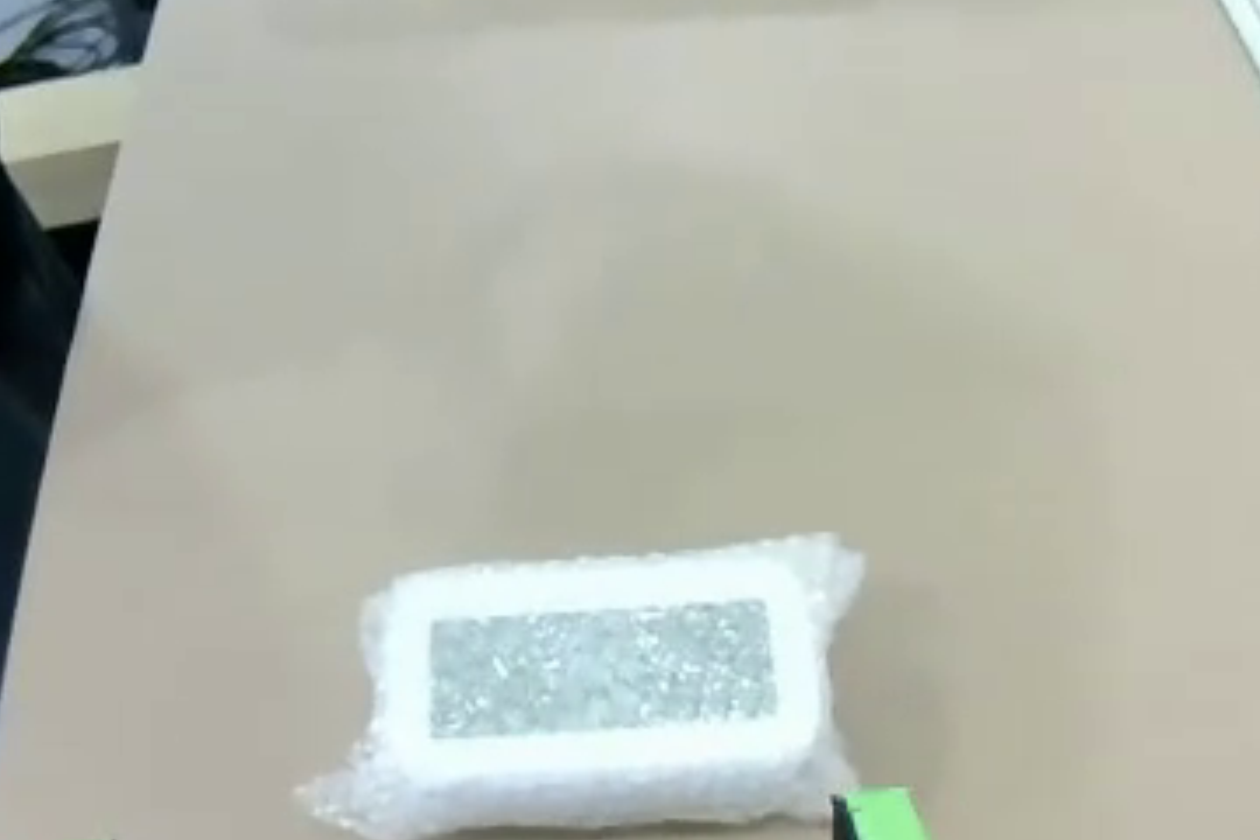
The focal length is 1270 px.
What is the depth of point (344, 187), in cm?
58.8
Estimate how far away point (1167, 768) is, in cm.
40.3
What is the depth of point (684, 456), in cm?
49.3
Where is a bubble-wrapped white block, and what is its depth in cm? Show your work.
Pixel: (582, 694)
Endpoints: (574, 562), (592, 827)
Apparent size = sqrt((592 - 574)**2 + (827 - 562)**2) = 266 px
Real size ~ 8.7 cm
Depth = focal length * real size / apparent size = 1270 * 8.7 / 266 = 41.5 cm
